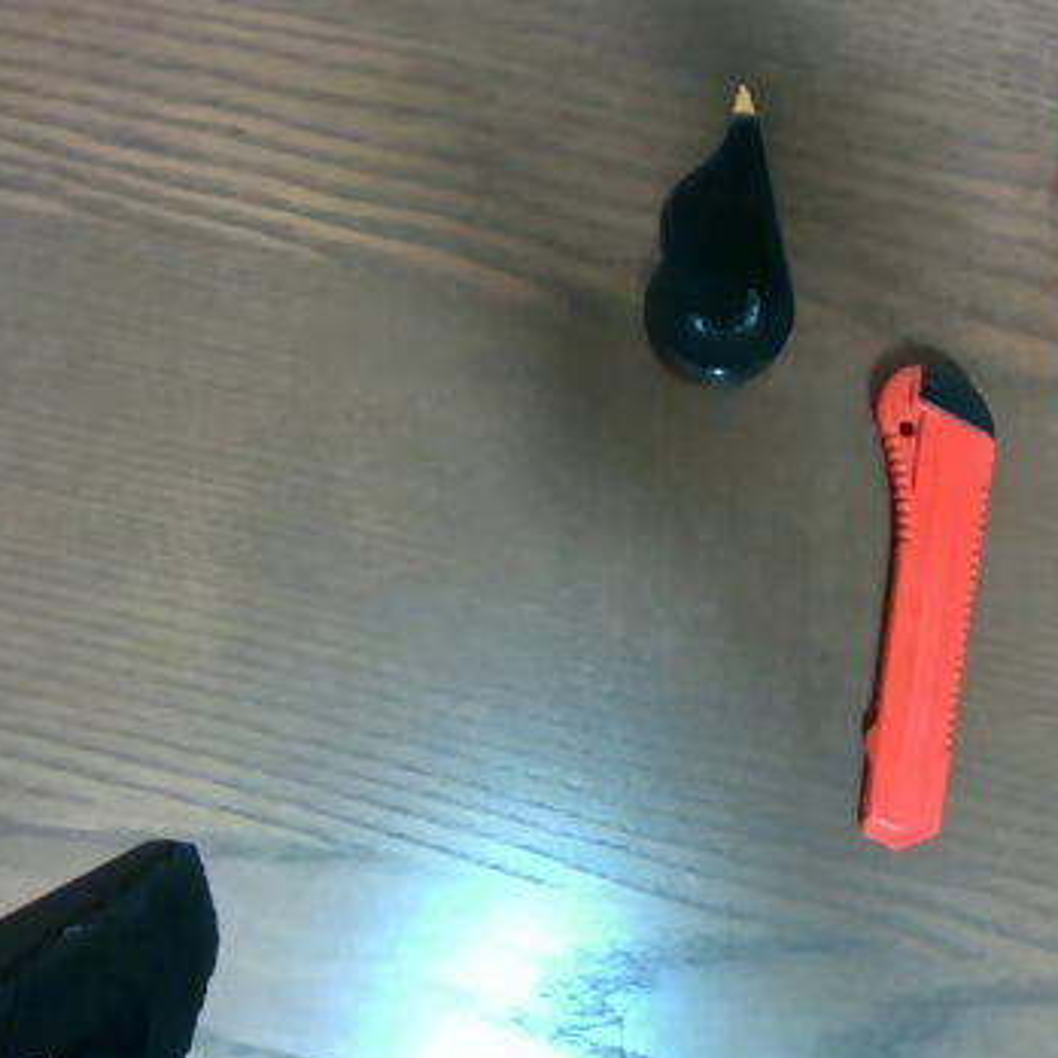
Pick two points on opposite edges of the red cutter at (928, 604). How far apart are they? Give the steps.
Actual span ≈ 14.9 cm
Edge pixels: (920, 841), (938, 361)
Span in pixels = √((938 - 920)² + (841 - 361)²) = 480 px
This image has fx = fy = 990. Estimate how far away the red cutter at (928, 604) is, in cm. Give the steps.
Depth = focal length × actual span / span in pixels = 990 × 14.9 / 480 = 30.7 cm
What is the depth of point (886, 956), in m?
0.308
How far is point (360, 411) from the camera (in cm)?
31.6
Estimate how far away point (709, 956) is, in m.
0.307
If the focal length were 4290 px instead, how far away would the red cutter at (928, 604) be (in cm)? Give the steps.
Depth = focal length × actual span / span in pixels = 4290 × 14.9 / 480 = 133.2 cm
